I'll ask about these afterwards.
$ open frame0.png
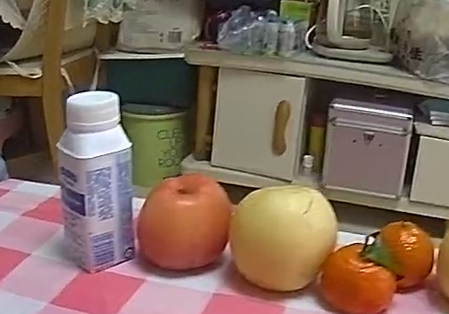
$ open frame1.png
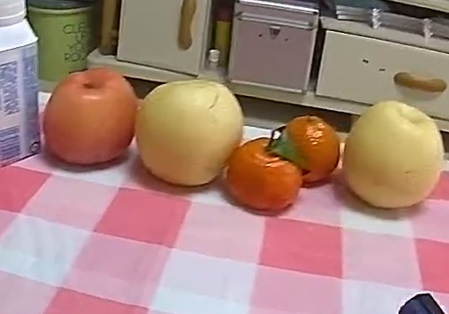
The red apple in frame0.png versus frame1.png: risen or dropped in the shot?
Dropped
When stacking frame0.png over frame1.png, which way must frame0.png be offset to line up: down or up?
Up
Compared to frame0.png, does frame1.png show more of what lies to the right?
Yes
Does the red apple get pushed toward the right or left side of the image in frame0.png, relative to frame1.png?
Right
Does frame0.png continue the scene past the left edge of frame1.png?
Yes
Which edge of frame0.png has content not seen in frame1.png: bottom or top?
Top
